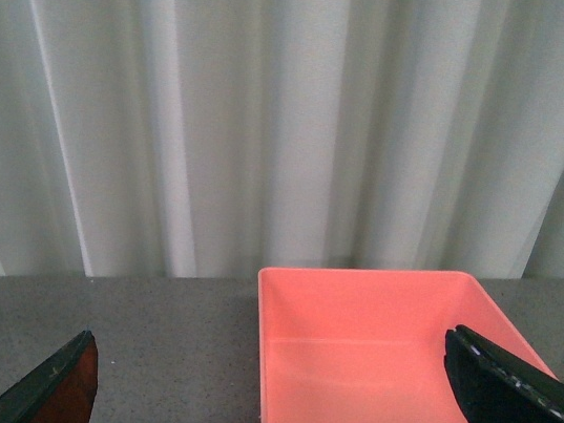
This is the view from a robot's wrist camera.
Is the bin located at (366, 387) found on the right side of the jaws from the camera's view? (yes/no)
Yes
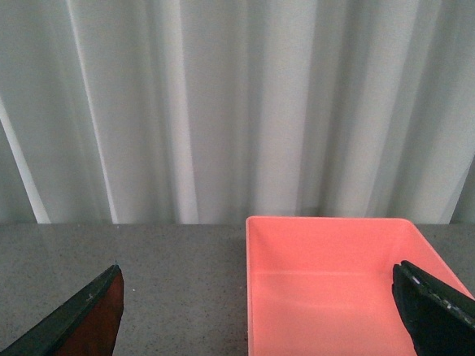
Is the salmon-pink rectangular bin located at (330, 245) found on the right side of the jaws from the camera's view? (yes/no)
Yes
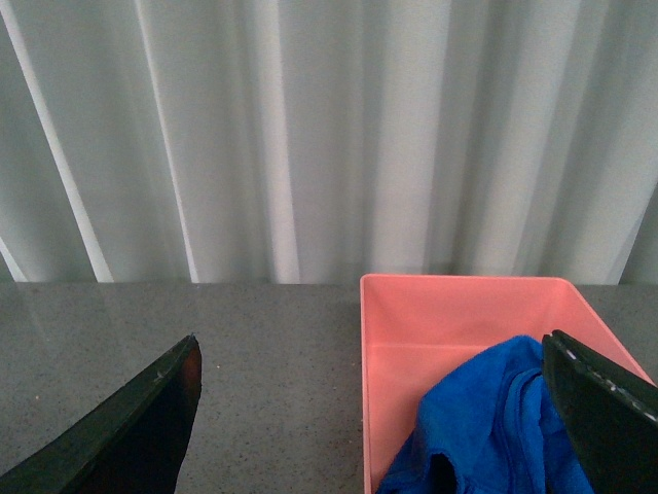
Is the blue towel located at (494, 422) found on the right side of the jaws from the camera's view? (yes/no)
Yes
